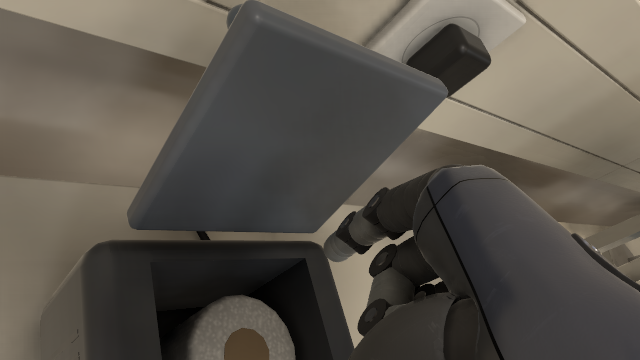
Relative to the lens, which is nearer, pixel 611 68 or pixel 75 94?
pixel 75 94

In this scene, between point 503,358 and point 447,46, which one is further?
point 447,46

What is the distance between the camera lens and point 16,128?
0.367 m

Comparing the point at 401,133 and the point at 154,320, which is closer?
the point at 154,320

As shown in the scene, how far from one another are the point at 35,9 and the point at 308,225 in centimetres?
16.4

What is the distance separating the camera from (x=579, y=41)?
0.340 m

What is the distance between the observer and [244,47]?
0.472 feet

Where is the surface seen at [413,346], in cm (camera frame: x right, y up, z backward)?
(1.9, -3.5, -9.4)

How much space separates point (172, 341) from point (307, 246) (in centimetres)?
8.8

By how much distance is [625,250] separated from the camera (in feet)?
3.330

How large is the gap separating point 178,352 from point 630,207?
1581 millimetres

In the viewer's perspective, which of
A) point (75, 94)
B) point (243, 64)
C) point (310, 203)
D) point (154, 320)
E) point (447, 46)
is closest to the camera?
point (243, 64)

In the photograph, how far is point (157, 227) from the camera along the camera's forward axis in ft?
0.660

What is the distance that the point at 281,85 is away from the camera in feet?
0.533

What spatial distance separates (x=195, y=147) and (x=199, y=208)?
0.041m

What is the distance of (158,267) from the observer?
208mm

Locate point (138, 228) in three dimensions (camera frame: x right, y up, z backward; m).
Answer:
(-0.079, -0.021, -0.197)

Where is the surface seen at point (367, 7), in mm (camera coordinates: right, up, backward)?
(26, 95, -249)

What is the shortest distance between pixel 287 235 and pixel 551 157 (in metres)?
0.351

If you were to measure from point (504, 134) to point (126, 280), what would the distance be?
384mm

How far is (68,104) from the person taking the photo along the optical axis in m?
0.360

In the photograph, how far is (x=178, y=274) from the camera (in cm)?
22.4

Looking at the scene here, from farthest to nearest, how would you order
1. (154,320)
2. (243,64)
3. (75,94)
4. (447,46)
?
(75,94) → (447,46) → (154,320) → (243,64)
